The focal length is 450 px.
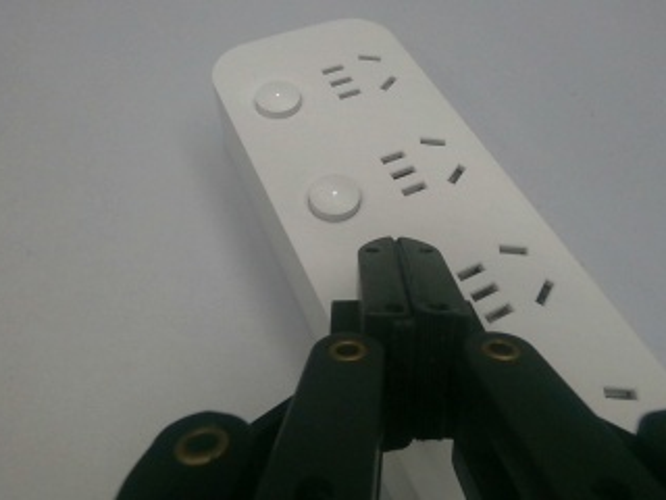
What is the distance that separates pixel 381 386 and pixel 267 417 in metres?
0.020

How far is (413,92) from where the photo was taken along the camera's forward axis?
14.6cm

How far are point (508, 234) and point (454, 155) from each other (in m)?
0.030

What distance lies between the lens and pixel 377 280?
0.273 feet

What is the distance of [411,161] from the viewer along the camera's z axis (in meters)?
0.132

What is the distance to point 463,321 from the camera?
0.239 ft

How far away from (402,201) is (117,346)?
0.094 meters

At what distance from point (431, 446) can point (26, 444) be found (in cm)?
11.0

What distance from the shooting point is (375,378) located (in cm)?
6.4

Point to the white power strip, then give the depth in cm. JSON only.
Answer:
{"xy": [446, 209], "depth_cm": 12.4}

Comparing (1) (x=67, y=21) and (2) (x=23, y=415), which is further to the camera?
(1) (x=67, y=21)

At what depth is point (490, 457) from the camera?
0.203 ft

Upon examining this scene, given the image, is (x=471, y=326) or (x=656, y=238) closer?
(x=471, y=326)

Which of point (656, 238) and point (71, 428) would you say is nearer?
point (71, 428)

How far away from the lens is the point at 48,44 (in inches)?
7.94

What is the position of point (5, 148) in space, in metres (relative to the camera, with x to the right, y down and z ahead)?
(-0.123, -0.038, 0.172)

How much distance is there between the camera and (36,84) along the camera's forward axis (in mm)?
189

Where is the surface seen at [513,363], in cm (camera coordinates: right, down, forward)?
(2.7, 1.7, 6.6)
